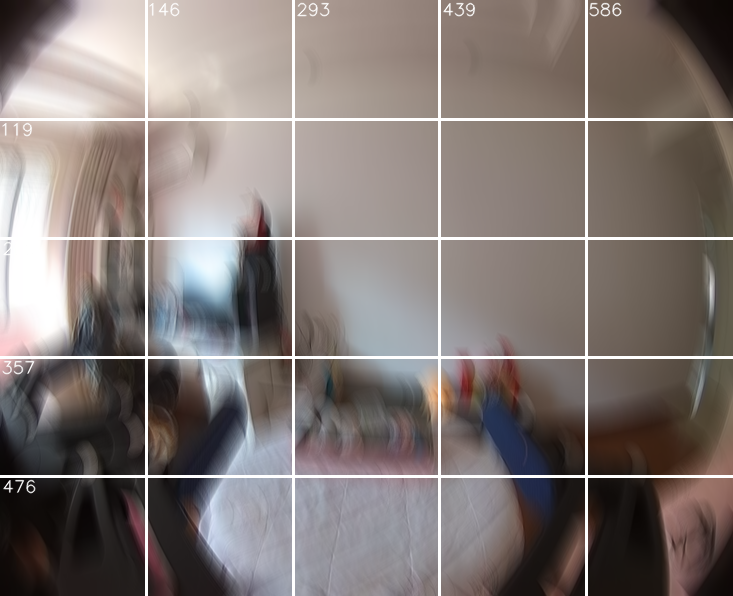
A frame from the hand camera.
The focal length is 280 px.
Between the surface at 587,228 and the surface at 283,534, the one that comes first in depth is the surface at 283,534.
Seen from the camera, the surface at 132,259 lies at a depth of 184.7 cm.
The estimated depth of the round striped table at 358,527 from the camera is 34.4 cm.
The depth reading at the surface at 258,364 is 145.1 cm.
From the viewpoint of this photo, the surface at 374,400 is 71.9 cm away.
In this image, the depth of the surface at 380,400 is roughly 71.8 cm.
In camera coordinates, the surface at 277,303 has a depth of 180.7 cm.
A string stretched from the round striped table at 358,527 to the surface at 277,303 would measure 161.1 cm.
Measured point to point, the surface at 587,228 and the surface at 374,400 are 183.6 cm apart.
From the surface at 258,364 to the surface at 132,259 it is 168.5 cm.
